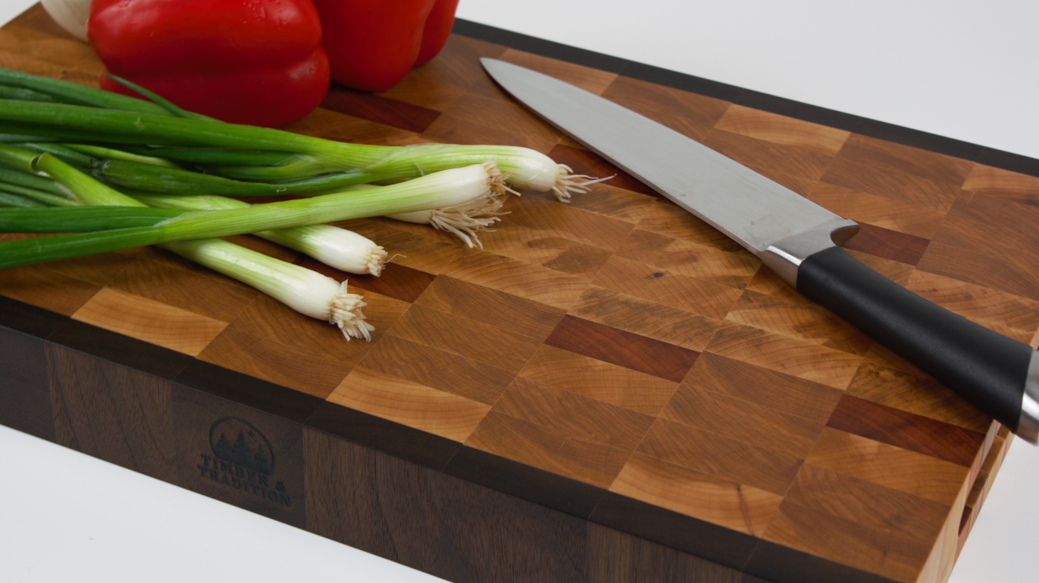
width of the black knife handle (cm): 2
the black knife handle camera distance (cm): 55
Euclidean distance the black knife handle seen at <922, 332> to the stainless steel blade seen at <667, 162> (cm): 15
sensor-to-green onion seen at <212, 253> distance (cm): 61
